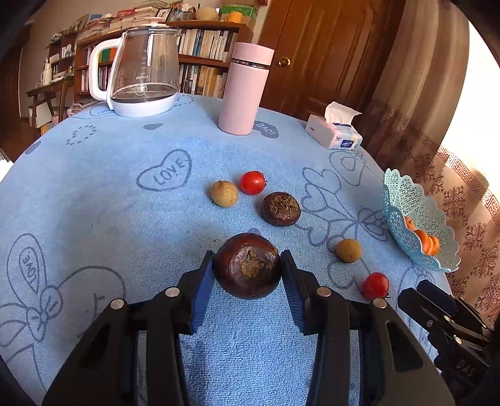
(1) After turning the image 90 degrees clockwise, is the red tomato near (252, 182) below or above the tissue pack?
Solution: above
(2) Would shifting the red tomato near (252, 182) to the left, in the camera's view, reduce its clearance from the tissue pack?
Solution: no
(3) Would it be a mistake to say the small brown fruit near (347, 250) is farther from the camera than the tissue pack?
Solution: yes
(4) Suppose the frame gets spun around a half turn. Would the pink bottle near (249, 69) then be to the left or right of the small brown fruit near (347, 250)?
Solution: right
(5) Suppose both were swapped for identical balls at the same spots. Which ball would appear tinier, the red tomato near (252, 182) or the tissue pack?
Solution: the tissue pack
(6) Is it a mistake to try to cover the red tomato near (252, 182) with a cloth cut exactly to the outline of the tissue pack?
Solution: no
